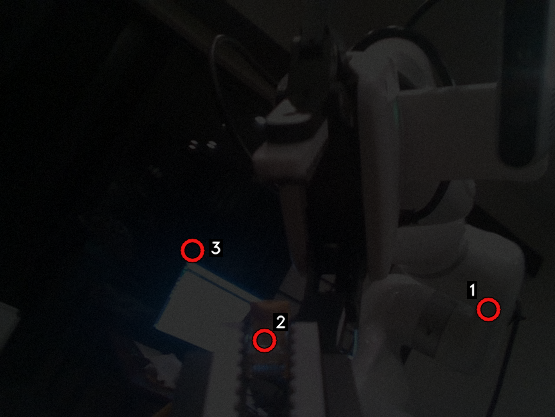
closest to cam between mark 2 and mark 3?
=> Mark 2
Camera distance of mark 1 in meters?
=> 0.52 m
